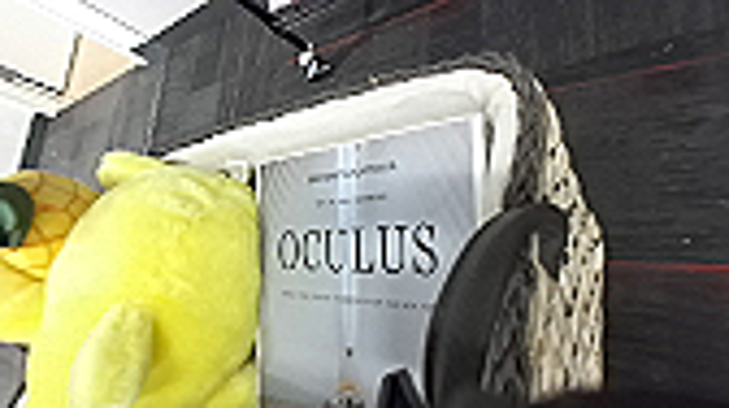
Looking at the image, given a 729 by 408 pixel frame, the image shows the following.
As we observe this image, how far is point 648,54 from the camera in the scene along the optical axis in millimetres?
632

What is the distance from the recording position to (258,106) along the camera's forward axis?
1285 millimetres

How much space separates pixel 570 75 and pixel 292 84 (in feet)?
2.581

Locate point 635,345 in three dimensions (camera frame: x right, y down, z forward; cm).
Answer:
(42.3, 20.7, 56.5)

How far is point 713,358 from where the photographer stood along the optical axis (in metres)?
0.513

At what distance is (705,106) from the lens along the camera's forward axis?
574 mm

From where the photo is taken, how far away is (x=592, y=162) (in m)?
0.651

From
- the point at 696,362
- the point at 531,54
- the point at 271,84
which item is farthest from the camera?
the point at 271,84

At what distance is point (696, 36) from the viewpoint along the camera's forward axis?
59.8 cm

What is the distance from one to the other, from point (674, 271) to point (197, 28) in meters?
1.788

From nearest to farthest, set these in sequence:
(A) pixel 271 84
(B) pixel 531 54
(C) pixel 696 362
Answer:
(C) pixel 696 362, (B) pixel 531 54, (A) pixel 271 84

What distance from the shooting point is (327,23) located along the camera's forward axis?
114.5cm

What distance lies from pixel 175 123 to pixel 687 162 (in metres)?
1.681

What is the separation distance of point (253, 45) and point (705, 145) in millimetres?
1297

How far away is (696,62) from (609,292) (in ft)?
1.270

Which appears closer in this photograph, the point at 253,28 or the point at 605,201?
the point at 605,201

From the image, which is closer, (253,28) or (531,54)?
(531,54)

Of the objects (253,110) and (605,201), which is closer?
(605,201)

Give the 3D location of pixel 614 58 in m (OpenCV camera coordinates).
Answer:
(0.458, -0.262, 0.663)

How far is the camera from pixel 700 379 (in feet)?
1.694

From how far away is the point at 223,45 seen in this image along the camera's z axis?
59.15 inches

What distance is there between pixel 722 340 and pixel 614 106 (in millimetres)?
385

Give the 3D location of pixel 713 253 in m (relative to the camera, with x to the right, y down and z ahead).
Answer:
(0.513, 0.066, 0.535)
